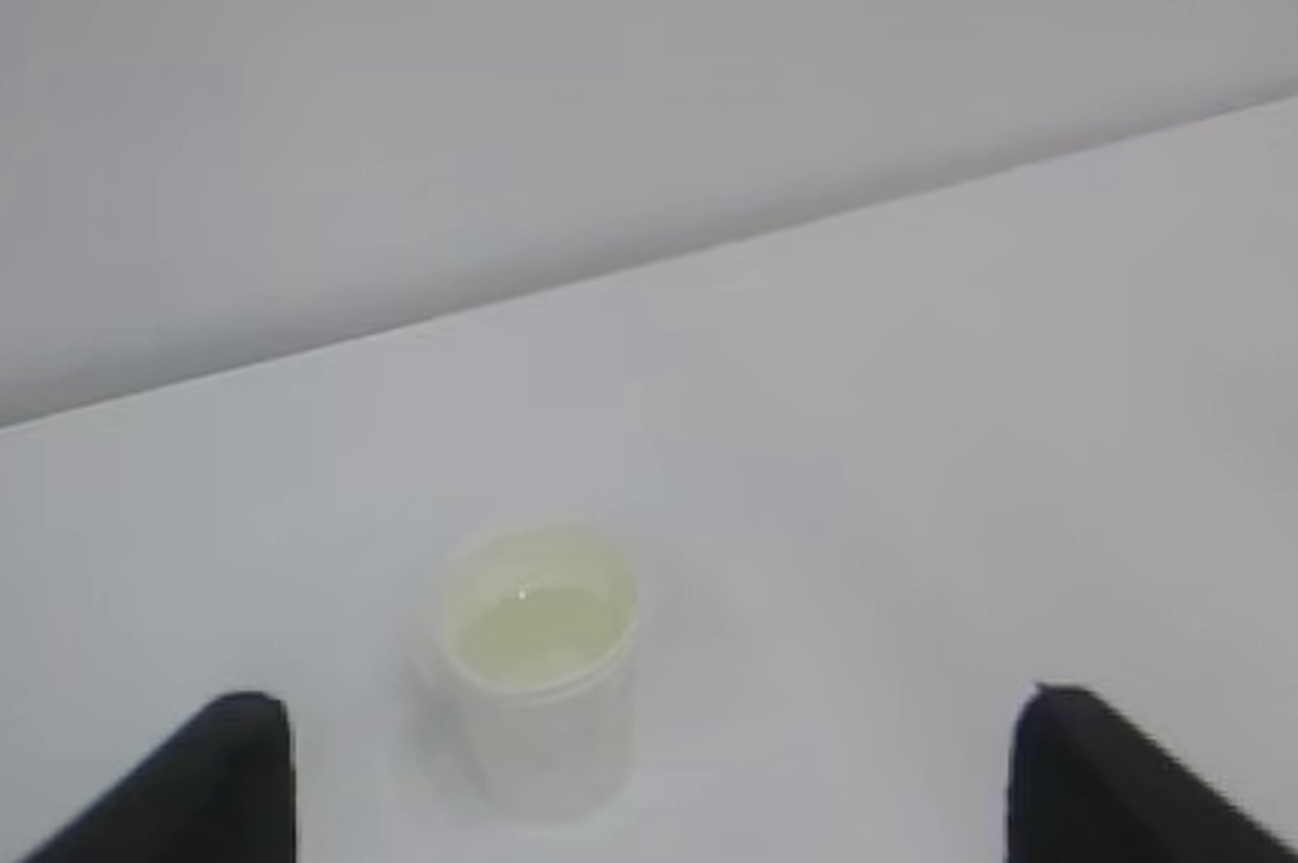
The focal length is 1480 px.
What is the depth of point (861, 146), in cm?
79.5
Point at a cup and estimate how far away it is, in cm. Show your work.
Position in the image: (541, 601)
Endpoints: (525, 816), (543, 527)
Apparent span = √((543 - 525)² + (816 - 527)²) = 290 px
True span ≈ 9.9 cm
Depth = focal length · true span / apparent span = 1480 · 9.9 / 290 = 50.5 cm
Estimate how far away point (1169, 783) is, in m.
0.10
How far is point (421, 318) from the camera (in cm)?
77.0
